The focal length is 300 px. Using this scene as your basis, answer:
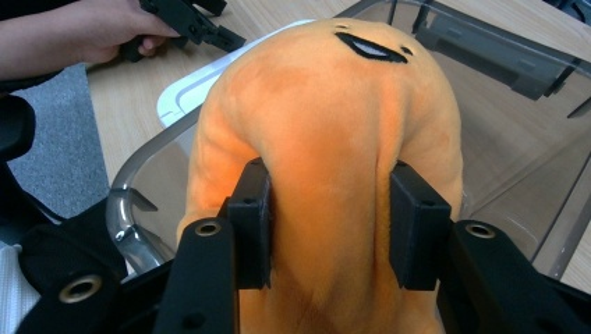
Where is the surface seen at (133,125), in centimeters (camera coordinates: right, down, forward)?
(-17.3, -4.3, 32.2)

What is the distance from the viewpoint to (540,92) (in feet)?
0.609

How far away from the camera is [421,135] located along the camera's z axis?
103mm

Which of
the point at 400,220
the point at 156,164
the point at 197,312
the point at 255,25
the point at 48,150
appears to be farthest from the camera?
the point at 48,150

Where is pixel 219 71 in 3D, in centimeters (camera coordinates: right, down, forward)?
(-9.0, -11.3, 36.1)

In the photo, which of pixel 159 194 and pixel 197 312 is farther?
pixel 159 194

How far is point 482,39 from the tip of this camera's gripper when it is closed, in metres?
0.166

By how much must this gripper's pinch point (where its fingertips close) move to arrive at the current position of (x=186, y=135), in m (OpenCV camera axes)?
(-0.060, -0.021, 0.029)

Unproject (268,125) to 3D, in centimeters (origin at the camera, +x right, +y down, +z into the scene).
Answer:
(-0.7, -1.1, 8.5)

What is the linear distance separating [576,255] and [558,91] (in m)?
0.145

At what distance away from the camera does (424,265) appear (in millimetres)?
76

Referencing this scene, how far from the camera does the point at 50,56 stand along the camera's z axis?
315mm

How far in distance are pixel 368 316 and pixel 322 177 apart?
48mm

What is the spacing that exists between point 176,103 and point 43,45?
0.138 metres

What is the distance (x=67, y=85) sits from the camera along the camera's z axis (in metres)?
1.256

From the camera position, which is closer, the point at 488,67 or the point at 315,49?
the point at 315,49

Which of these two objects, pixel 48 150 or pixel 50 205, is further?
pixel 48 150

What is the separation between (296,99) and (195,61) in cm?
33.5

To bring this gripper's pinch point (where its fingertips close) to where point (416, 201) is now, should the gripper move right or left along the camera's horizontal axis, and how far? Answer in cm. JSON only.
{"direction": "right", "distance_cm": 2.1}

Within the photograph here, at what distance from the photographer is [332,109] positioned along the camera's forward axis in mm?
82

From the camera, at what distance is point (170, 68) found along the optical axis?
36.7 centimetres

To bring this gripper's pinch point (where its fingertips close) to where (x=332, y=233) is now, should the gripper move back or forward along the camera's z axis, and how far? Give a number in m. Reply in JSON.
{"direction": "back", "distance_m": 0.027}

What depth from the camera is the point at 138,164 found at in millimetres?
133

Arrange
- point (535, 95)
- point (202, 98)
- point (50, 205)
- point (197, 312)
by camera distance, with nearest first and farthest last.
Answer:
point (197, 312)
point (535, 95)
point (202, 98)
point (50, 205)

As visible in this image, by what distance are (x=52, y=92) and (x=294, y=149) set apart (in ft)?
5.089

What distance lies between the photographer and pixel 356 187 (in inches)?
3.34
